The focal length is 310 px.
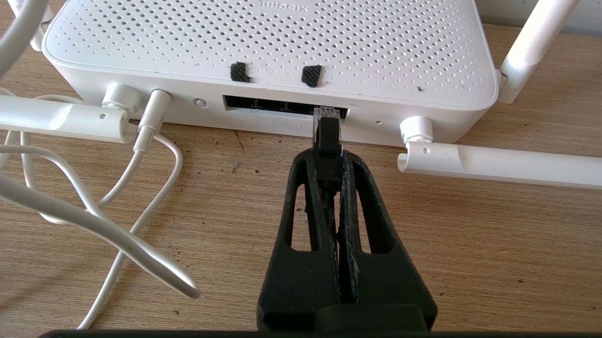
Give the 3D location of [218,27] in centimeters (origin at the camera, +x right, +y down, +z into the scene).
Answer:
(-3.7, -6.7, 13.9)

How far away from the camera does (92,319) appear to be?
118 mm

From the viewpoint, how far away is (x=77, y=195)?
141 millimetres

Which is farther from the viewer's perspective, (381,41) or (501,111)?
(501,111)

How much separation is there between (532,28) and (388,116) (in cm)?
7.4

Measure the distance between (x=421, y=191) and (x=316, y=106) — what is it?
68 mm

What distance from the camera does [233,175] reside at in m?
0.149

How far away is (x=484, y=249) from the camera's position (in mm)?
142

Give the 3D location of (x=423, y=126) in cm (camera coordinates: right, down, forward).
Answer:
(5.3, -2.1, 13.4)

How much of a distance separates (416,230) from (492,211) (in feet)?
0.138

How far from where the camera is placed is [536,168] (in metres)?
0.132

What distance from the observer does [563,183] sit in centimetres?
13.3

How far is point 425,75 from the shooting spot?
134 mm

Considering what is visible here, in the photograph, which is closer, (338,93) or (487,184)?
(338,93)

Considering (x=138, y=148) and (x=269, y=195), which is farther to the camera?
(x=269, y=195)

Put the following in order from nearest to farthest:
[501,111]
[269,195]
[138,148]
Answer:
1. [138,148]
2. [269,195]
3. [501,111]

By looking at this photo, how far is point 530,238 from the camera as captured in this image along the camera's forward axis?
0.146m

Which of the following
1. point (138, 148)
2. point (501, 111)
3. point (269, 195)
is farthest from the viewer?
point (501, 111)

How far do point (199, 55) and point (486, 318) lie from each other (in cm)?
16.5

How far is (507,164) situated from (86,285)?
0.605ft

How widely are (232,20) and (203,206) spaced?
8.7 cm

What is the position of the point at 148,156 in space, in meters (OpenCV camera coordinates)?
(-0.075, -0.009, 0.151)

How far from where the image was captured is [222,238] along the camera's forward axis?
0.444ft
